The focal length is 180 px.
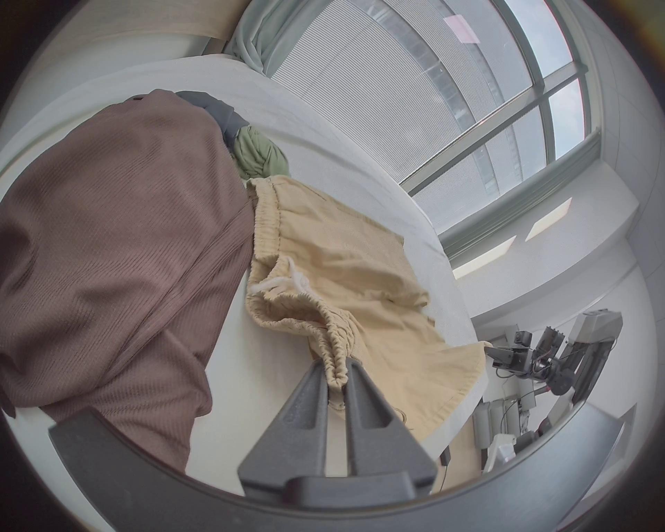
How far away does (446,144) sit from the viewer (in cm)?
111.4

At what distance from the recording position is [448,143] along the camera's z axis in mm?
1105

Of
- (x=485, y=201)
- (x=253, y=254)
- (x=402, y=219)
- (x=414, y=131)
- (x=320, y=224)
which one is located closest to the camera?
(x=253, y=254)

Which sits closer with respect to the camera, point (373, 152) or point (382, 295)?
point (382, 295)

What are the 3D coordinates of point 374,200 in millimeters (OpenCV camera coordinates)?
(148, -229, 593)

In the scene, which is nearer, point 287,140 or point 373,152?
point 287,140

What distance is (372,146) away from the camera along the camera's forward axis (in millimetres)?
1168

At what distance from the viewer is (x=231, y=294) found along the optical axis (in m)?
0.16

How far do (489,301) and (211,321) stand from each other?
2299mm

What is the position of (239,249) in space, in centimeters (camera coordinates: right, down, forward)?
(-9.4, -1.7, 16.9)

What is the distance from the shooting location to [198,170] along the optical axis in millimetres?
145

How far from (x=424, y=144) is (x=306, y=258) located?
4.970ft

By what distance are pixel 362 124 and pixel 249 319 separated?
1.37 meters

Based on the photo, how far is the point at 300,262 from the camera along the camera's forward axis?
20.8 cm

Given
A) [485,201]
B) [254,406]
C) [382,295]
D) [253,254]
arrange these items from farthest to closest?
[485,201]
[382,295]
[253,254]
[254,406]

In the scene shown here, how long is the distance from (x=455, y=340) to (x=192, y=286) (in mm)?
754

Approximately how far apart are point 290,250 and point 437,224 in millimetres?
1921

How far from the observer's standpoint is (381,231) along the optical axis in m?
0.47

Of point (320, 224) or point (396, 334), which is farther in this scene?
point (396, 334)

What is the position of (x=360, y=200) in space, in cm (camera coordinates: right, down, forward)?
(8.2, -19.0, 49.9)

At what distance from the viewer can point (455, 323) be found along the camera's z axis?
0.62 m

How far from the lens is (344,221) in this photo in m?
0.35

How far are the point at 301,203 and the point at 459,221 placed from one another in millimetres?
2022
